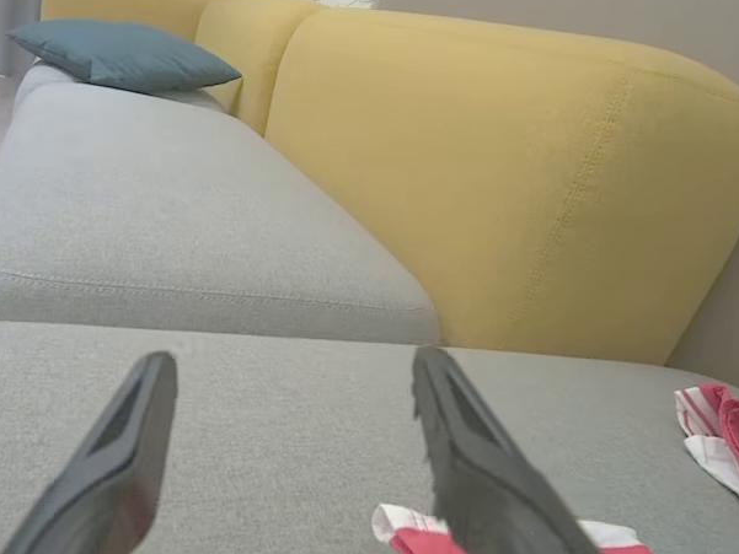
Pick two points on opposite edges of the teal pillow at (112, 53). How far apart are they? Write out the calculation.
Actual size ≈ 65.6 cm
Edges: (8, 36), (239, 74)
Apparent size = √((239 − 8)² + (74 − 36)²) = 234 px
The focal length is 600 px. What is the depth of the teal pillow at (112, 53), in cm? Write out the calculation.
Depth = focal length × actual size ÷ apparent size = 600 × 65.6 ÷ 234 = 168.2 cm
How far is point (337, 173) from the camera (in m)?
1.17
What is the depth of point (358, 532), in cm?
29.4
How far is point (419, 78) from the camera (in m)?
0.94
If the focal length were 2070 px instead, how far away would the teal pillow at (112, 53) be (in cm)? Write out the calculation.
Depth = focal length × actual size ÷ apparent size = 2070 × 65.6 ÷ 234 = 580.3 cm
